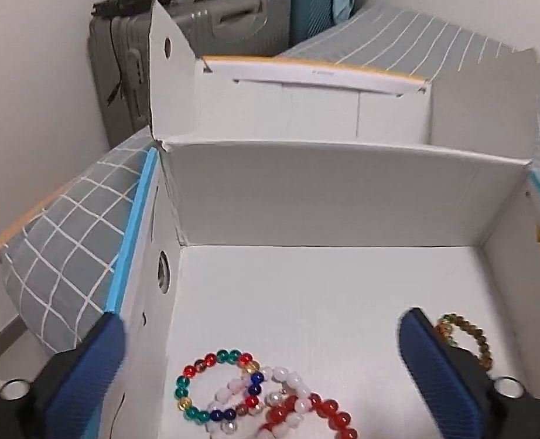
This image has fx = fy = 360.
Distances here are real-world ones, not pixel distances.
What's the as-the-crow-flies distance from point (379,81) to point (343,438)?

444 mm.

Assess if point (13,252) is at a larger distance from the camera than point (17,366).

No.

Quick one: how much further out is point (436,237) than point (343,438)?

120 mm.

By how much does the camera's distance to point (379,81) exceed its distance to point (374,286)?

152 mm.

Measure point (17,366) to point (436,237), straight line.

991 mm.

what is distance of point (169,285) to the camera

287 mm.

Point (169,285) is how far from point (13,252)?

231 mm.

